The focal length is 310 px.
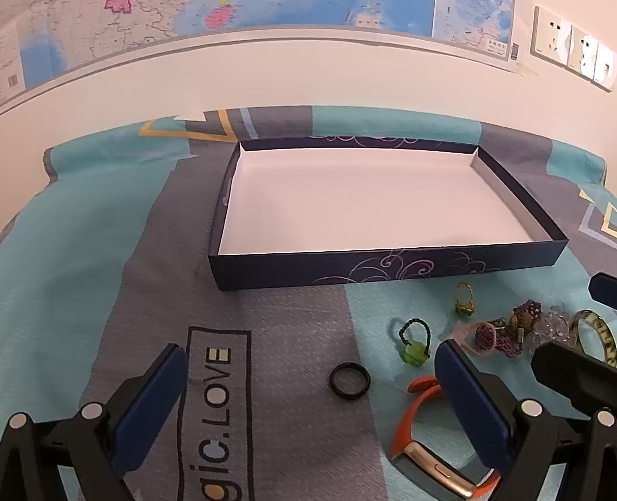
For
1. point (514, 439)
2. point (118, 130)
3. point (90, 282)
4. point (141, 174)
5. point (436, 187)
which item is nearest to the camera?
point (514, 439)

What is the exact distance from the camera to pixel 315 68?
34.9cm

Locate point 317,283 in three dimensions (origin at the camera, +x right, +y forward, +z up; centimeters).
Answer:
(0.6, 20.5, -2.2)

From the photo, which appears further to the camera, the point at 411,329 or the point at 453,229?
the point at 453,229

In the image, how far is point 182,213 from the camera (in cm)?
26.5

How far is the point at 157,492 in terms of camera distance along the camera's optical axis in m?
0.100

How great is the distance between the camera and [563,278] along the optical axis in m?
0.209

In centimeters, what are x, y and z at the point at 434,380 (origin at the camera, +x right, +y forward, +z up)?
(6.6, 14.2, -6.8)

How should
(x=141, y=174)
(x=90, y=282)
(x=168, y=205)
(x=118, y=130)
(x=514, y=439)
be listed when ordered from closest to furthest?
(x=514, y=439), (x=90, y=282), (x=168, y=205), (x=141, y=174), (x=118, y=130)

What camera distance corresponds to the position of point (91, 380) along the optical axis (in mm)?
142

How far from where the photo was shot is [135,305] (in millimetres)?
188

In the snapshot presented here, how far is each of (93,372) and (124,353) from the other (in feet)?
0.085

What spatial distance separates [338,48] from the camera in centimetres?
33.2

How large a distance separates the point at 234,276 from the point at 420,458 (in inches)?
5.92

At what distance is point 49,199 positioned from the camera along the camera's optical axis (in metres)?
0.302

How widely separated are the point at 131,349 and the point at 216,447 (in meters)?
0.084

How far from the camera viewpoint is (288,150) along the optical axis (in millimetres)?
327

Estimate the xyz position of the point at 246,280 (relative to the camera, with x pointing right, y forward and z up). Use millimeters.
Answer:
(-41, 197, -19)

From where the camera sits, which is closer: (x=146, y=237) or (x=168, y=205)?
(x=146, y=237)

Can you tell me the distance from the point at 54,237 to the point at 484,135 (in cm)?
57.2

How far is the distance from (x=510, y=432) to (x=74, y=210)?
1.321 feet

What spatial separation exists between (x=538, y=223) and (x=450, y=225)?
0.099 metres

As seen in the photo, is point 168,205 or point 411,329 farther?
point 168,205
